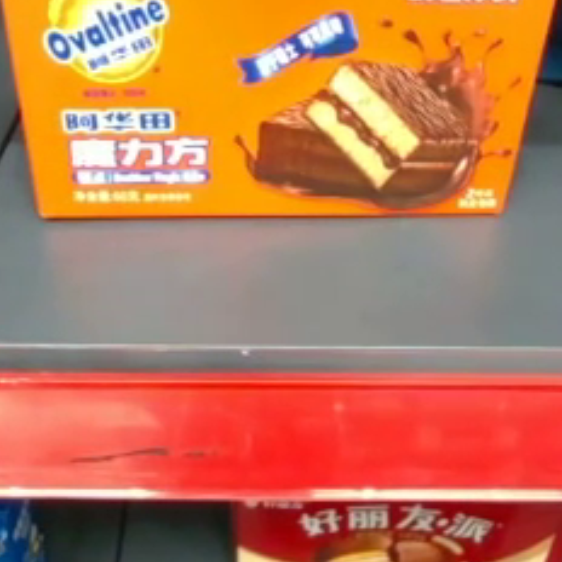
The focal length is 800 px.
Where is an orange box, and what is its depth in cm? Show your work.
Location: (279, 59)
Endpoints: (14, 61), (542, 56)
Apparent size = √((542 − 14)² + (61 − 56)²) = 528 px
Actual size ≈ 18.1 cm
Distance from the camera = focal length × actual size / apparent size = 800 × 18.1 / 528 = 27.4 cm
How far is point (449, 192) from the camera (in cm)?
30.7
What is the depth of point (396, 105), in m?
0.288
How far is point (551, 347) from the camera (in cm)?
24.6
